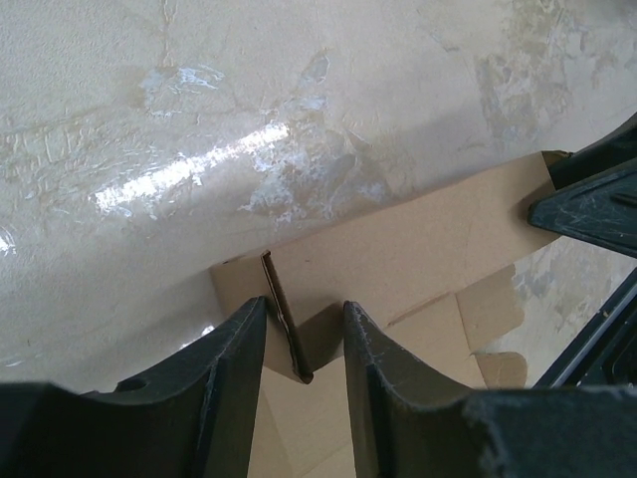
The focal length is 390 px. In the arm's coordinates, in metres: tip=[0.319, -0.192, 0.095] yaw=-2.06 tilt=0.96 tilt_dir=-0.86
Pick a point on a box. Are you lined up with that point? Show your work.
Box: at (425, 263)
Spot straight below the gripper: (303, 306)
Error right in the image ~ 0.056 m
Error up in the image ~ 0.016 m
Image right, in the arm's axes = (cos(yaw), sin(yaw)) = (cos(-2.06), sin(-2.06)) = (-0.470, -0.883)
Image up, in the arm's axes = (-sin(yaw), cos(yaw)) = (0.883, -0.470)
Move = error right * image right + error up * image up = 0.056 * (-0.470, -0.883) + 0.016 * (0.883, -0.470) = (-0.012, -0.057) m
Goal = tip + move = (0.319, -0.192) + (-0.012, -0.057) = (0.307, -0.249) m
Length of the move = sqrt((-0.012)**2 + (-0.057)**2) = 0.058 m
Lined up (within 0.02 m)? 0.058 >= 0.02, so no
